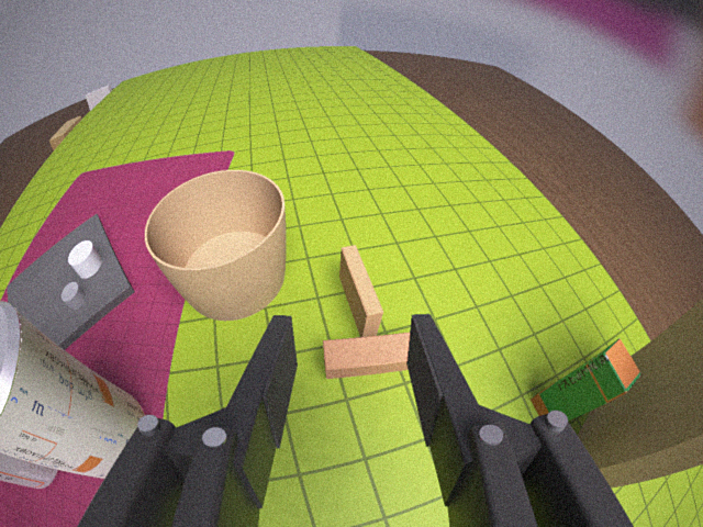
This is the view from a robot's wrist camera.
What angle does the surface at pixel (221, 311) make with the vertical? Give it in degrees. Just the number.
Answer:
7
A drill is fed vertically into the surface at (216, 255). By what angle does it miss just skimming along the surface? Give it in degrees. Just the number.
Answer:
90
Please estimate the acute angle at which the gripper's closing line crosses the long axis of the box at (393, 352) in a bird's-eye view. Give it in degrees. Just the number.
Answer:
7
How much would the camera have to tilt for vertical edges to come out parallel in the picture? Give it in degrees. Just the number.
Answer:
50
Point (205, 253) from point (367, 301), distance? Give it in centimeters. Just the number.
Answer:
14.8
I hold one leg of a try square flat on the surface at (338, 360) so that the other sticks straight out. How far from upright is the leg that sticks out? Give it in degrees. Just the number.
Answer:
0
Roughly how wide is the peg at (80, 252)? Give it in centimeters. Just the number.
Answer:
3.0
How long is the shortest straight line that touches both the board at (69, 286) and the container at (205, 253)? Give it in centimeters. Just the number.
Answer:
4.8
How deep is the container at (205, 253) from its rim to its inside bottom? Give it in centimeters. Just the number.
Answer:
6.1
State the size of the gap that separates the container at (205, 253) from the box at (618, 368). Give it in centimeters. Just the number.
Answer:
20.1
